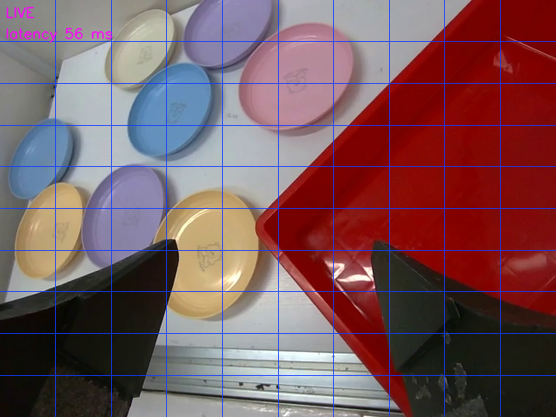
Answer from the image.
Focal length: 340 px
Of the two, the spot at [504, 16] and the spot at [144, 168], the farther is the spot at [144, 168].
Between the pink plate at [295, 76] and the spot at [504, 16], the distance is 30.0 cm.
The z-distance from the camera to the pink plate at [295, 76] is 57.6 cm.
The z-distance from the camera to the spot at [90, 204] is 66.2 cm.
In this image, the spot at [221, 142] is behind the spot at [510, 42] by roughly 15.6 cm.
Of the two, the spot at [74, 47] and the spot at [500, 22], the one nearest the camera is the spot at [500, 22].
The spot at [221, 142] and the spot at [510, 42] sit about 44.9 cm from each other.
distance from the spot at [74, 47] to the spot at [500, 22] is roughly 93.7 cm
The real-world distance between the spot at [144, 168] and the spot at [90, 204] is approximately 13.6 cm.
